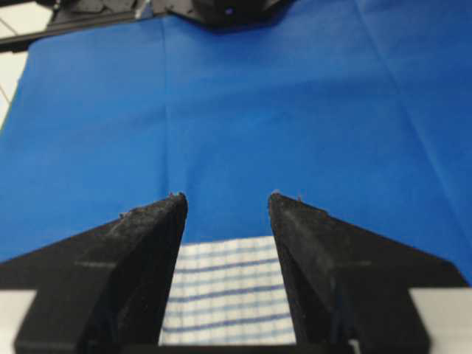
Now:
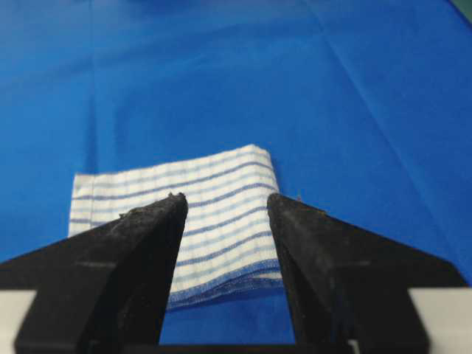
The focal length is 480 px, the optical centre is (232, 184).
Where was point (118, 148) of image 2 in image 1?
[190, 213]
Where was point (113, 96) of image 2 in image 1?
[185, 154]
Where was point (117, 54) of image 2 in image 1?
[190, 106]
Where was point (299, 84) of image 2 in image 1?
[372, 156]
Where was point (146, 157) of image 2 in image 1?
[217, 226]
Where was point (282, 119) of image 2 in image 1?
[353, 196]
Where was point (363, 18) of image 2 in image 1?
[442, 83]
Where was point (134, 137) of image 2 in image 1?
[206, 202]
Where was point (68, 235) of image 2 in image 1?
hidden
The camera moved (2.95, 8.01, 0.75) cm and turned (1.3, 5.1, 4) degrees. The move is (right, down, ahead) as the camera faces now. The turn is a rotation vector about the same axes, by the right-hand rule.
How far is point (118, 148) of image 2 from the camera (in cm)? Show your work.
Same point in image 1: (190, 213)
Lens distortion: small
With the camera's turn undone = (190, 213) rotated by (-1.3, -5.1, -4) degrees = (149, 229)
Parallax in y = 229 - 148 = 81 px
Pixels from centre = 229 - 184 = 45 px
Depth = (focal length · move down - pixels from centre · move ahead) / parallax = (480 · 8.01 - 45 · 0.75) / 81 = (3844.8 - 33.75) / 81 = 3811.05 / 81 = 47.1 cm
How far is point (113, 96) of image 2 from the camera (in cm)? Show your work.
Same point in image 1: (185, 154)
Lens distortion: small
With the camera's turn undone = (185, 154) rotated by (-1.3, -5.1, -4) degrees = (140, 169)
Parallax in y = 169 - 96 = 73 px
Pixels from centre = 169 - 184 = -15 px
Depth = (focal length · move down - pixels from centre · move ahead) / parallax = (480 · 8.01 - (-15) · 0.75) / 73 = (3844.8 - (-11.25)) / 73 = 3856.05 / 73 = 52.8 cm
